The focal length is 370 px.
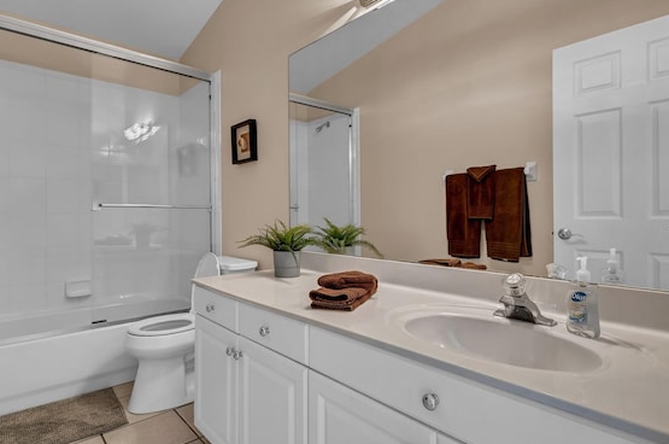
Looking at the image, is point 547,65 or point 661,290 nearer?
point 661,290

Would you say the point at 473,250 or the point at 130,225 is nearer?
the point at 473,250

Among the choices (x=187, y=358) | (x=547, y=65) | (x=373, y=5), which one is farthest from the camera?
(x=187, y=358)

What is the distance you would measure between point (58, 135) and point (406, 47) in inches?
105

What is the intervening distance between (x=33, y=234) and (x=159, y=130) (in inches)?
47.2

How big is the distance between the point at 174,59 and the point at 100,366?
2.70 meters

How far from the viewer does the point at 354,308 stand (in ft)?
3.82

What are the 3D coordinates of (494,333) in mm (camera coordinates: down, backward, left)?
(308, -1046, -441)

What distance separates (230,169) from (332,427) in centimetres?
205

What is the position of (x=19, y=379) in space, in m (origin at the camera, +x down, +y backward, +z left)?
(0.86, -1.97, 1.72)

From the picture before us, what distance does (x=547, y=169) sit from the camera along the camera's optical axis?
3.67 feet

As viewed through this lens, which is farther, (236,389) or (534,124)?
(236,389)

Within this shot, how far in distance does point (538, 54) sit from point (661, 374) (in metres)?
0.90

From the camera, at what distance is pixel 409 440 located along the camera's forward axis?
0.81 meters

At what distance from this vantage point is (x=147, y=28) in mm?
3018

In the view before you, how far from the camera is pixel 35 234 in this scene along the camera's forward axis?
2666 millimetres

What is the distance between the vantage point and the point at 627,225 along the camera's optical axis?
0.98m

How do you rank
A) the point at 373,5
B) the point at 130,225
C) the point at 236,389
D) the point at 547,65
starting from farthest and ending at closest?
the point at 130,225
the point at 373,5
the point at 236,389
the point at 547,65

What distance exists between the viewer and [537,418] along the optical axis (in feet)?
2.05

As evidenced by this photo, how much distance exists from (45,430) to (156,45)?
9.72 ft

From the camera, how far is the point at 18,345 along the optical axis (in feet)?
6.45

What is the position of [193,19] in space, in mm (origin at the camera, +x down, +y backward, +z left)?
(-1607, -2974, 1126)

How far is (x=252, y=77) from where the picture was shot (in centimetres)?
241
